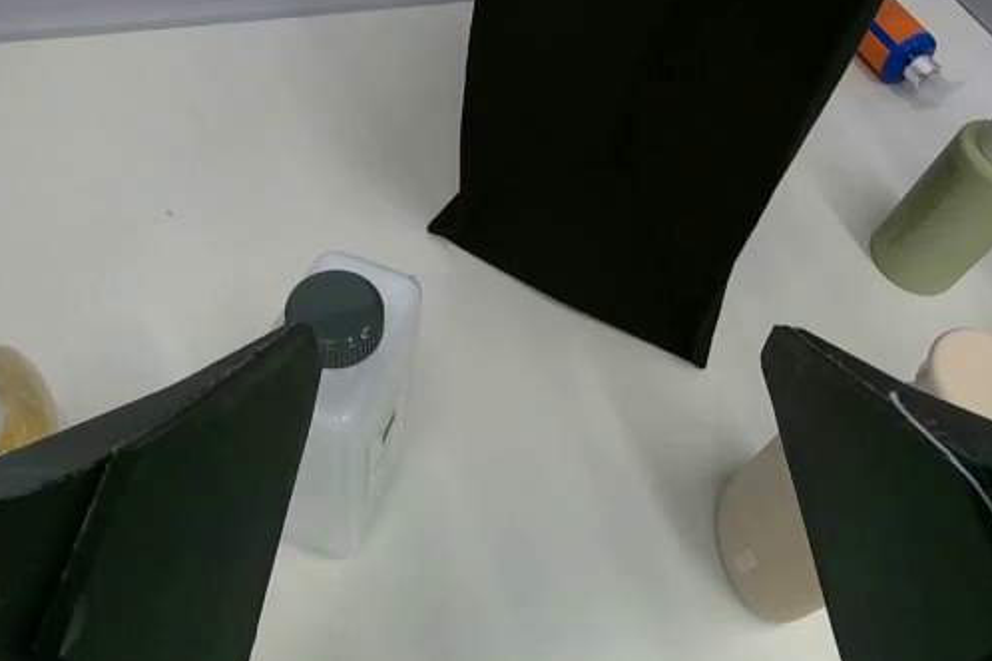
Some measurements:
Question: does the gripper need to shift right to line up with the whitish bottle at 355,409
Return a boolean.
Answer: False

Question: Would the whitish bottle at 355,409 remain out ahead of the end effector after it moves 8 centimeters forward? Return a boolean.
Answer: False

